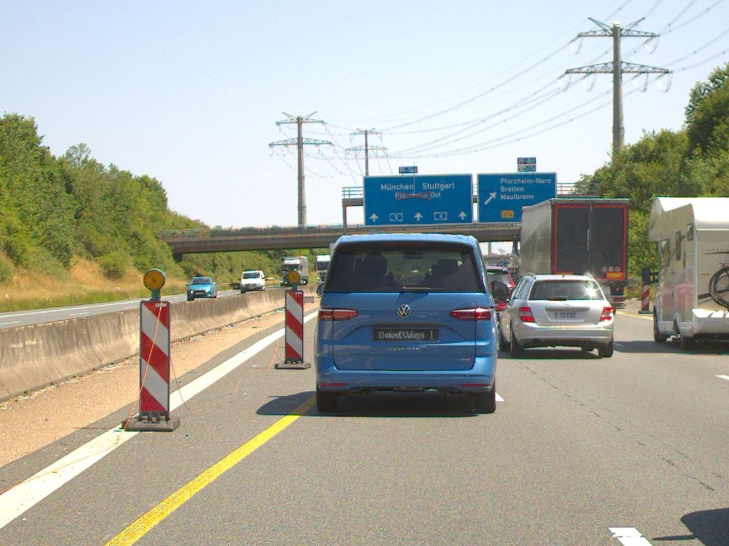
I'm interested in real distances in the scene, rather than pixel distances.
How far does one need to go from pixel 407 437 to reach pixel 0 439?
359 cm

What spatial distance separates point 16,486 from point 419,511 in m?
3.04

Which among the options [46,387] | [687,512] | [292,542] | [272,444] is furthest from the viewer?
[46,387]

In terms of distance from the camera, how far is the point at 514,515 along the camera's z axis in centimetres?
1267

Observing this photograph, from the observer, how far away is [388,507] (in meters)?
13.1

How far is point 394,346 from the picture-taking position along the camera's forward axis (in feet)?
68.5

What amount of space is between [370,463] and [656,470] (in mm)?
2182

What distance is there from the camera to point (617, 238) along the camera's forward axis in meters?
68.2

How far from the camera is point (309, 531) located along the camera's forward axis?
467 inches

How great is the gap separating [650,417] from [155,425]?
509cm

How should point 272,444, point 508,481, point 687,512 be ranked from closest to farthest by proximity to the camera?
point 687,512
point 508,481
point 272,444

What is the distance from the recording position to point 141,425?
19.3m

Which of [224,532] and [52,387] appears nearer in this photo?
[224,532]

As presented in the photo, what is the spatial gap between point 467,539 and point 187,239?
8.54 metres

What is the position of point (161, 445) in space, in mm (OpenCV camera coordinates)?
(-1695, 1431, 17434)

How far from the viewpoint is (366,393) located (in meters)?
21.3

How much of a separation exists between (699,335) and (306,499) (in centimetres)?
2726

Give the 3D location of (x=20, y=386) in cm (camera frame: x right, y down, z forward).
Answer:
(-394, 130, 2402)

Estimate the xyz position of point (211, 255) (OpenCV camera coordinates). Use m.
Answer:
(-1.42, -0.16, 19.43)

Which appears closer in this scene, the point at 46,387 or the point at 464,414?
the point at 464,414

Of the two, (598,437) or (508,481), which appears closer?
(508,481)

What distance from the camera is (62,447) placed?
682 inches

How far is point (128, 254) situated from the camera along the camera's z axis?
63.2ft
